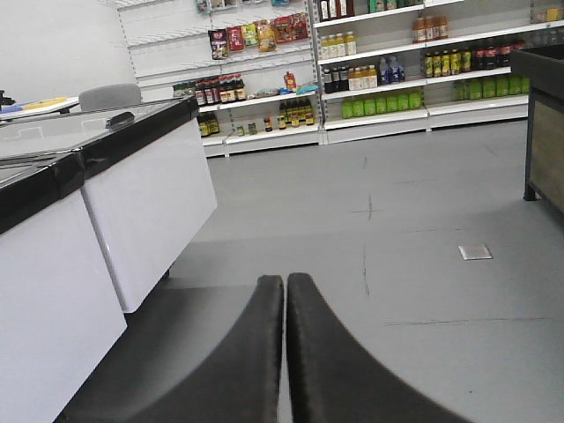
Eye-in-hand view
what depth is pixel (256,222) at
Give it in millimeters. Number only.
2579
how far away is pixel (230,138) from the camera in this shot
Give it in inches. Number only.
164.1
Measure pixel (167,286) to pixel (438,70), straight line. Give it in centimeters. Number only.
292.1
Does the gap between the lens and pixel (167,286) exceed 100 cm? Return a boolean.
True
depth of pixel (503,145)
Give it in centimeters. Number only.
308.4
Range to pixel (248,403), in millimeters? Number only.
63
